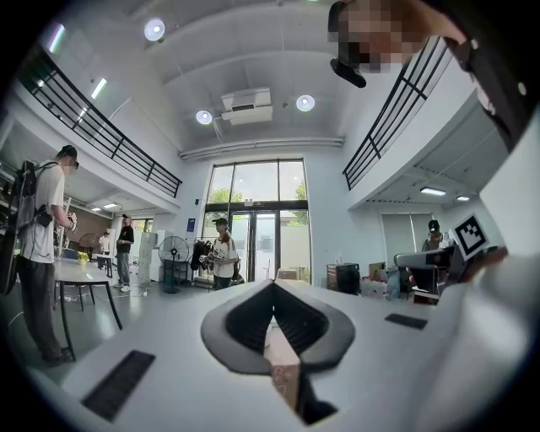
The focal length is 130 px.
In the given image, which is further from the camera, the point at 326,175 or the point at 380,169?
the point at 326,175

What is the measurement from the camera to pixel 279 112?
3.816 meters

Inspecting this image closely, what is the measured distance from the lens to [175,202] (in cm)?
389.0

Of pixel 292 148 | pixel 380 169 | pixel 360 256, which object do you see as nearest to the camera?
pixel 380 169

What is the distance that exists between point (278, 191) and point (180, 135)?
4611 millimetres

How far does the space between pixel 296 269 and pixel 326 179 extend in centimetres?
298.8

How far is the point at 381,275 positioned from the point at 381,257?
64.8 cm

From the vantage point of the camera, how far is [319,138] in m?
3.802

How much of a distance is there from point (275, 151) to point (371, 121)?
314.5cm

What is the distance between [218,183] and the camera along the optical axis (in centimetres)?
462.4

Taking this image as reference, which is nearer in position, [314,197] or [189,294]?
[189,294]

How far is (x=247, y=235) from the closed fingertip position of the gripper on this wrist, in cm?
392.8

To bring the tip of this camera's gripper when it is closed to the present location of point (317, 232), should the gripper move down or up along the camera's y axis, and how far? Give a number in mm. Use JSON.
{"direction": "down", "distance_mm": 400}

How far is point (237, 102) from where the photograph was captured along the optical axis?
273.6 cm

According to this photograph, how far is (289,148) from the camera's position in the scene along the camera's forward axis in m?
4.327

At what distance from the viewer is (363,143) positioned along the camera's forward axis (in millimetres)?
2565

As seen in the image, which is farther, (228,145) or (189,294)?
(228,145)

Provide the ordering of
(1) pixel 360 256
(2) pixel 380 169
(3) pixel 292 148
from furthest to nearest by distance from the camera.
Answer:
(3) pixel 292 148 → (1) pixel 360 256 → (2) pixel 380 169

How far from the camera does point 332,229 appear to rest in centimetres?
345.4

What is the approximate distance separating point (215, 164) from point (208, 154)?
0.498m

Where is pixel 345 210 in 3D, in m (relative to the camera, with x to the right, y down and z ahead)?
(2.286, -0.186, 3.558)

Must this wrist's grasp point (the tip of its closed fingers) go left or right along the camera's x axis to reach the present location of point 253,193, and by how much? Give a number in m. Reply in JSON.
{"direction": "left", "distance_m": 0.597}

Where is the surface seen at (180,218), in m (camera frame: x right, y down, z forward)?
(-3.208, 0.085, 4.011)

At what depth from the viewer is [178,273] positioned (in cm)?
327.4

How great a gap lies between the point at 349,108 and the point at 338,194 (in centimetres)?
269.7

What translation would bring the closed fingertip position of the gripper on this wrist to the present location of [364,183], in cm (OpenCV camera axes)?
(229.0, -86.9, 256.1)

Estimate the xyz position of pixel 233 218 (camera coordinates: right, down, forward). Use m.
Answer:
(-1.242, 0.079, 4.131)
